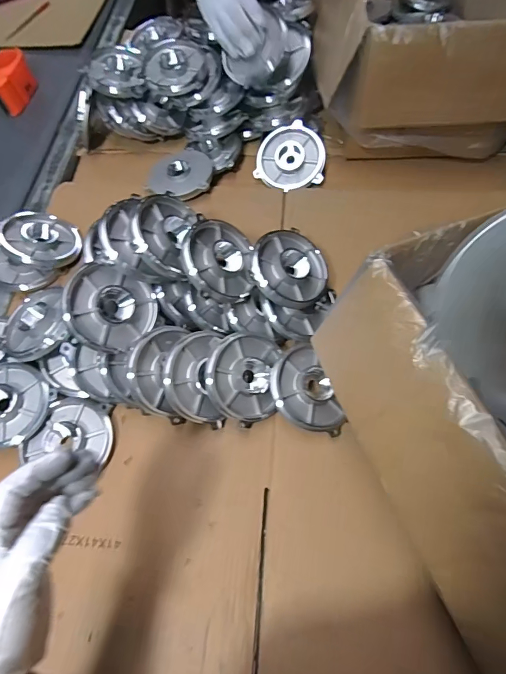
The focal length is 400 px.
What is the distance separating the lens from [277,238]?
22.35 inches

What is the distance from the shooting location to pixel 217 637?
417mm

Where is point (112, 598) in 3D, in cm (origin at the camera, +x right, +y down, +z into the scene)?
(-15.3, 28.4, 43.5)

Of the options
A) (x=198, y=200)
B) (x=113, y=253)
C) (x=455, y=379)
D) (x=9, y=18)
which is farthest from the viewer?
(x=9, y=18)

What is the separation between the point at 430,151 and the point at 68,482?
2.529 feet

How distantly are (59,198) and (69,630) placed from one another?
645 millimetres

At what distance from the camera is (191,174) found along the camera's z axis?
0.706 metres

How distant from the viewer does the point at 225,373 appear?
1.643 feet

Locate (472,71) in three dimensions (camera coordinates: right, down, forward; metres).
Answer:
(0.317, -0.383, 0.592)

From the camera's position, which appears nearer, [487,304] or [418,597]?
[487,304]

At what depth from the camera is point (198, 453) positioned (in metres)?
0.507

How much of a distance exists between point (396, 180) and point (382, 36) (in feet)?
0.897

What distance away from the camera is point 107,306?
488mm

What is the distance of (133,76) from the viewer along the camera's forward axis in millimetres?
731

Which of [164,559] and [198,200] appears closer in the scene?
[164,559]

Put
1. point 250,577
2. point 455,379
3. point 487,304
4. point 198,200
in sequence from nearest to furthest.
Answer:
point 487,304 < point 455,379 < point 250,577 < point 198,200

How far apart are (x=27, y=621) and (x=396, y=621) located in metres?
0.335

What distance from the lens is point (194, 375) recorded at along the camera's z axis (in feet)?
1.643

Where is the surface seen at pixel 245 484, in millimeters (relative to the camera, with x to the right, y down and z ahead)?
(-9, 178, 486)

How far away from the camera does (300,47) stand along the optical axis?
705mm

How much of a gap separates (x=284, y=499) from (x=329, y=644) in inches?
5.70

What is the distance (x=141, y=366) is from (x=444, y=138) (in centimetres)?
61.8

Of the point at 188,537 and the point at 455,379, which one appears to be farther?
the point at 188,537
